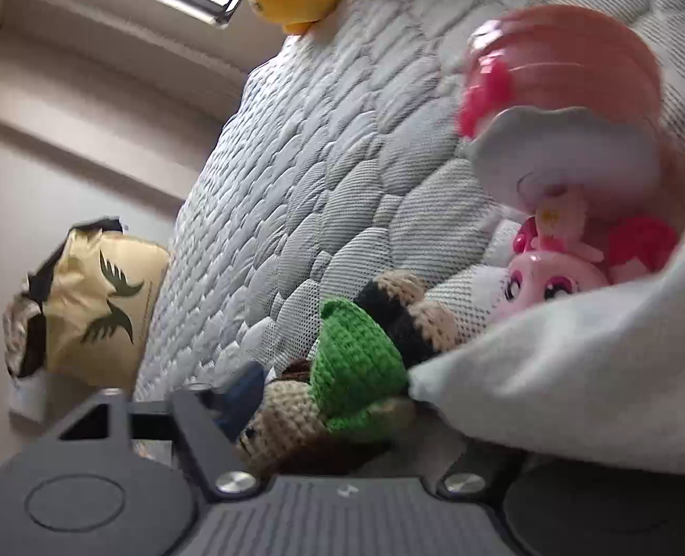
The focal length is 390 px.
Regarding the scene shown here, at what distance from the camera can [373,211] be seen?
0.235 meters

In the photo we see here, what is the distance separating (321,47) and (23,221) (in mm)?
1499

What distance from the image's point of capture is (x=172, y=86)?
6.148 ft

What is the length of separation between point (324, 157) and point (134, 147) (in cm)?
175.2

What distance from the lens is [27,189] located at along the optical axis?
1.296 meters

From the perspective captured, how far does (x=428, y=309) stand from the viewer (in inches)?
5.21

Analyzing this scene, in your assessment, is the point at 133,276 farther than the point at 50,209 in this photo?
No

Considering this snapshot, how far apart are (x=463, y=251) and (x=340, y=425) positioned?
88 mm

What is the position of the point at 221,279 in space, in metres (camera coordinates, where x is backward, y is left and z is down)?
(-0.509, 0.161, 0.002)

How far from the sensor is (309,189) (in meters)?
0.338

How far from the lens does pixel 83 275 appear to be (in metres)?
0.977

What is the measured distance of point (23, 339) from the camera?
2.736ft

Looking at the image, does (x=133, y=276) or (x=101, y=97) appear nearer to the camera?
(x=133, y=276)

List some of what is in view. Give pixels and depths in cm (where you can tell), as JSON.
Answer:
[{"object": "white cloth", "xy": [585, 370]}, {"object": "pink dome", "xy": [564, 76]}, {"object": "pink figurine", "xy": [549, 281], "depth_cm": 9.7}, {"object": "doll", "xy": [354, 370], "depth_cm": 12.6}, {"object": "gold bag", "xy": [97, 302], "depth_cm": 97.5}]

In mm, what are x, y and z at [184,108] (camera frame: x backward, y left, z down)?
(-2005, 925, -990)

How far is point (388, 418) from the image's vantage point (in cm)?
12.1

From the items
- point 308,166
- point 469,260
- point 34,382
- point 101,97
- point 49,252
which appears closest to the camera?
point 469,260

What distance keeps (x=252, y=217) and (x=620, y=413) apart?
1.580 ft
